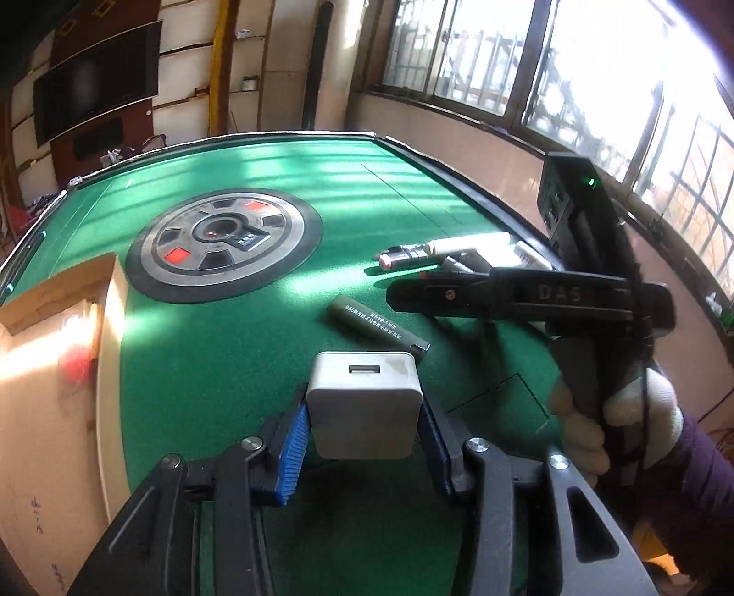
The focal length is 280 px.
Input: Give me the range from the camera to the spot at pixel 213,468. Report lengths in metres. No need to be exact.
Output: Depth: 0.07 meters.
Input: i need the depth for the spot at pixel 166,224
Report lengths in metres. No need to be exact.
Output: Approximately 0.27 meters.
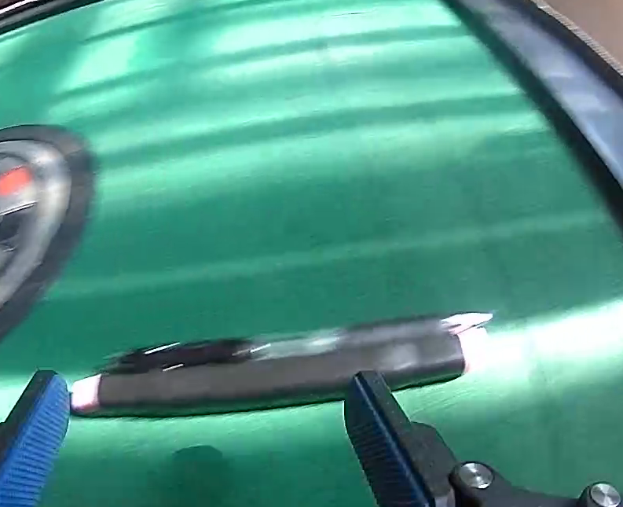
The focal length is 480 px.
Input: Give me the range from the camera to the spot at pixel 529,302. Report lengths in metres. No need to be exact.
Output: Depth: 0.19 meters.
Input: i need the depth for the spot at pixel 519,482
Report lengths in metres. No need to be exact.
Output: Approximately 0.14 meters.
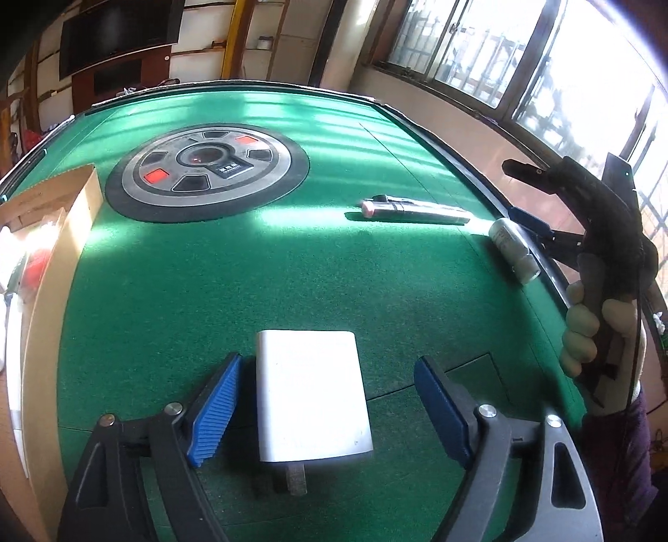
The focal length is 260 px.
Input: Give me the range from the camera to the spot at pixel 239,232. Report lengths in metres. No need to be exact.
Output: Depth: 0.17 meters.
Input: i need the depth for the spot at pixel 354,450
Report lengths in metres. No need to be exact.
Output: Approximately 0.09 meters.
